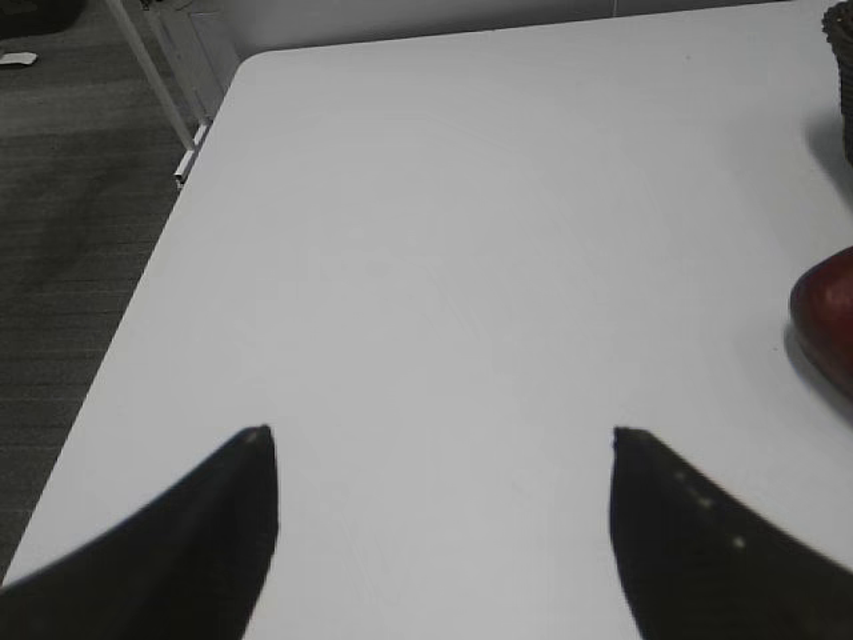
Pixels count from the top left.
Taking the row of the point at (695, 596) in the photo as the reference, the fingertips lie above it.
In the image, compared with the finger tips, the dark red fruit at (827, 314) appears higher.
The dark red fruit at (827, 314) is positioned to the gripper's right.
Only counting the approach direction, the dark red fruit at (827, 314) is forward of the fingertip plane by 20.0 centimeters.
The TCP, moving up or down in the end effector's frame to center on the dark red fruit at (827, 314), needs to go 4.7 centimeters down.
